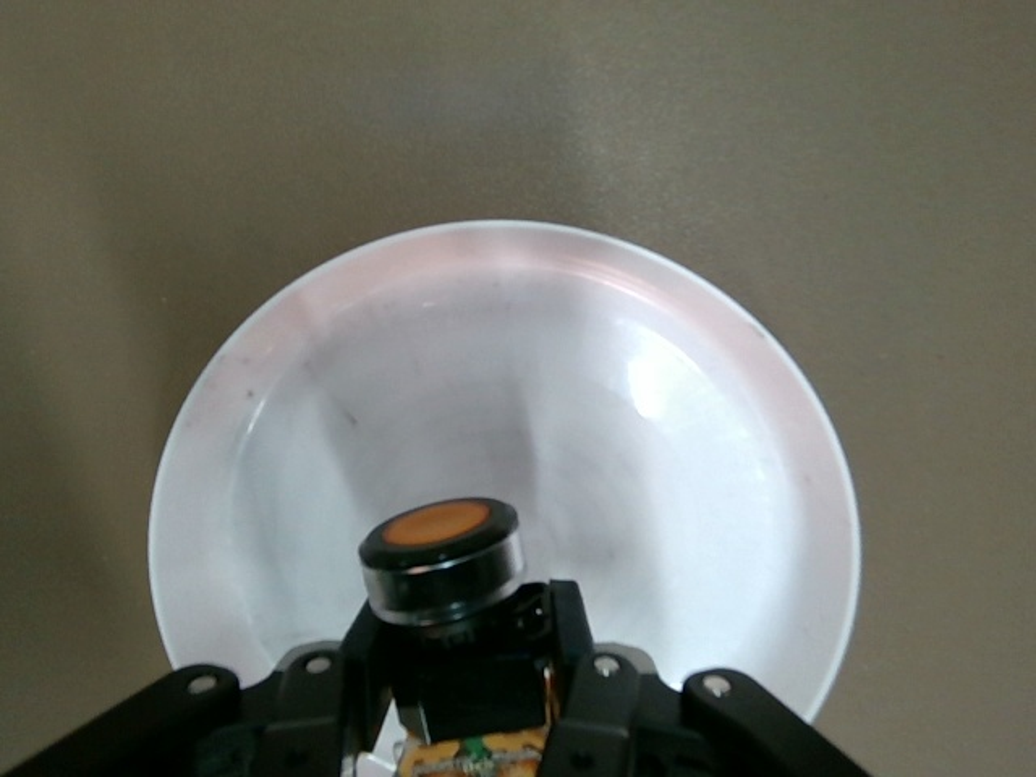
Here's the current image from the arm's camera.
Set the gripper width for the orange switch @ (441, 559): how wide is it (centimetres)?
The orange switch @ (441, 559) is approximately 3.3 cm in width.
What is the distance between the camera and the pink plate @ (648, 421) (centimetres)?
In this image, the depth of the pink plate @ (648, 421) is roughly 16.9 cm.
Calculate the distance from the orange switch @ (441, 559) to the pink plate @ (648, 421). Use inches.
The estimated distance from the pink plate @ (648, 421) to the orange switch @ (441, 559) is 2.8 in.
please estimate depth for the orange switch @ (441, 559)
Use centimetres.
The orange switch @ (441, 559) appears at a camera distance of 12.3 cm.
